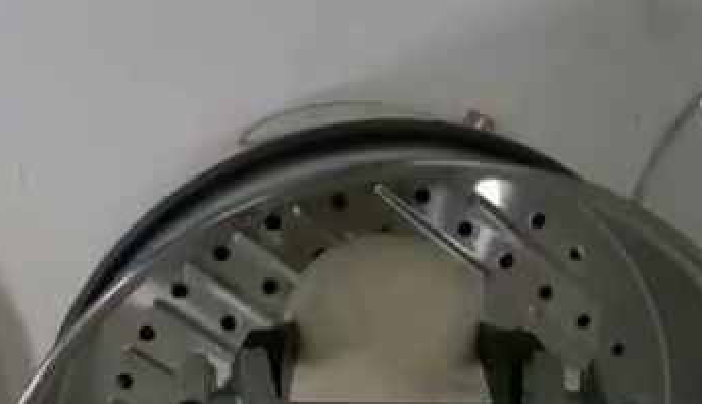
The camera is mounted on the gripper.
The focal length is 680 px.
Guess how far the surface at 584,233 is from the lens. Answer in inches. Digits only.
11.7

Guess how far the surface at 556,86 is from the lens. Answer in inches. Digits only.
17.2

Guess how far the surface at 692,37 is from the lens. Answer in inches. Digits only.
17.6

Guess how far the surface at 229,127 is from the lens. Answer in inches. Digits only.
16.1

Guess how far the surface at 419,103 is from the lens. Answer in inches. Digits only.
16.6

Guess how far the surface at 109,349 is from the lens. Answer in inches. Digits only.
10.8

